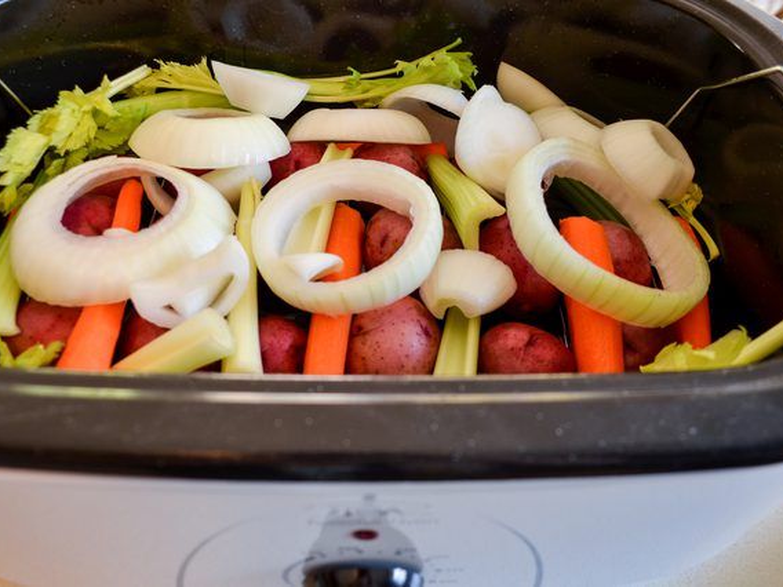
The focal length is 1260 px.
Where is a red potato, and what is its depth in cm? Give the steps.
Pixel: (394, 236)
Opposite edges: (364, 240), (455, 230)
Apparent size = √((455 − 364)² + (240 − 230)²) = 92 px
Real size ≈ 4.1 cm
Depth = focal length × real size ÷ apparent size = 1260 × 4.1 ÷ 92 = 56.2 cm
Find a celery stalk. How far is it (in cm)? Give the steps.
Pixel: (468, 226)
Opposite edges: (459, 171), (459, 375)
Apparent size = 375 − 171 = 204 px
Real size ≈ 9.2 cm
Depth = focal length × real size ÷ apparent size = 1260 × 9.2 ÷ 204 = 56.8 cm
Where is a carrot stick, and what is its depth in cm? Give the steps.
Pixel: (108, 314)
Opposite edges: (83, 369), (137, 181)
Apparent size = √((137 − 83)² + (369 − 181)²) = 196 px
Real size ≈ 7.9 cm
Depth = focal length × real size ÷ apparent size = 1260 × 7.9 ÷ 196 = 50.8 cm
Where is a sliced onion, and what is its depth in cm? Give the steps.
Pixel: (112, 254)
Opposite edges: (13, 259), (228, 207)
Apparent size = √((228 − 13)² + (259 − 207)²) = 221 px
Real size ≈ 9.1 cm
Depth = focal length × real size ÷ apparent size = 1260 × 9.1 ÷ 221 = 51.9 cm
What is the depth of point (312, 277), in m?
0.527
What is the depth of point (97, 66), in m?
0.620
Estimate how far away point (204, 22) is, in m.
0.617
